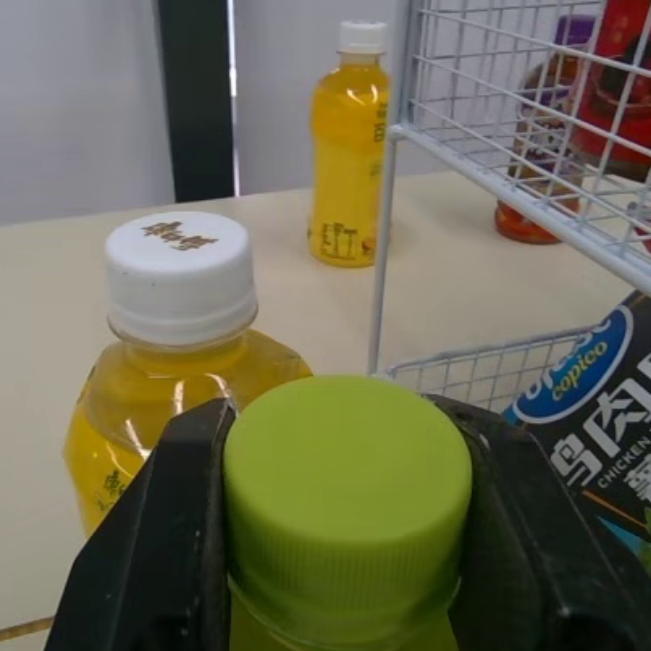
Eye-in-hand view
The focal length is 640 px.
To switch this shot from landscape to portrait, suppose you rotate it a quarter turn to the left, counterclockwise. Would the white cap at pixel (180, 267) then sit below or above the bottle at pixel (348, 112)?
below
Suppose the image were accidentally flipped horizontally. Would the white cap at pixel (180, 267) then show up to the left or right of the bottle at pixel (348, 112)?
right
